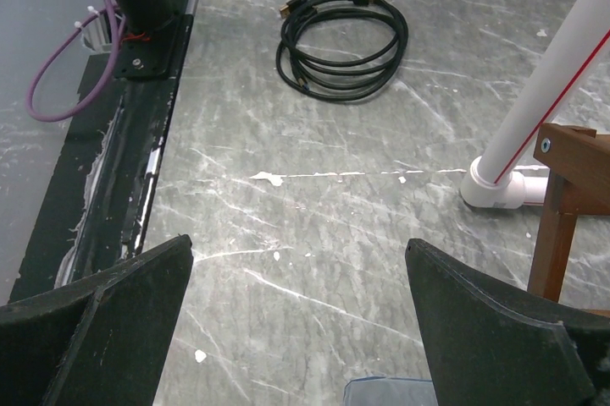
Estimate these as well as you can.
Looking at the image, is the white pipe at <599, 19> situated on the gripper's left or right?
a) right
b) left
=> a)
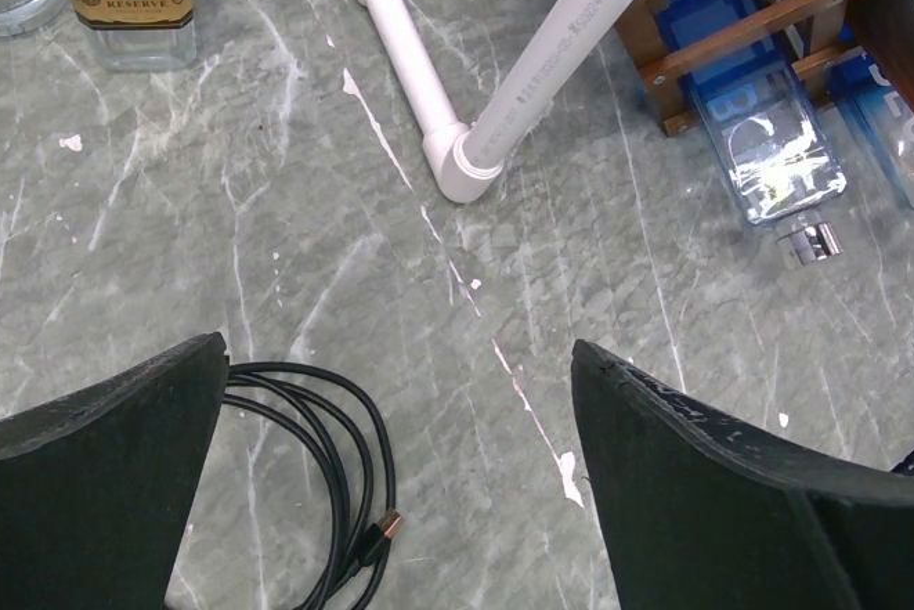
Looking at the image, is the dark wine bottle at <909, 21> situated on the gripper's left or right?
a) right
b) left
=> a)
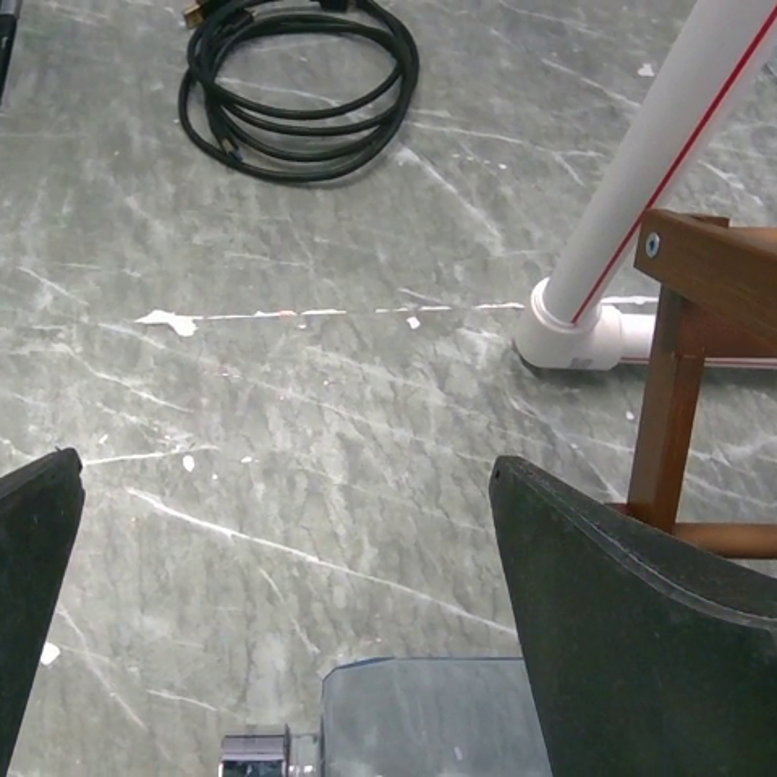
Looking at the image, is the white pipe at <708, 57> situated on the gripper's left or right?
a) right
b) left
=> a)
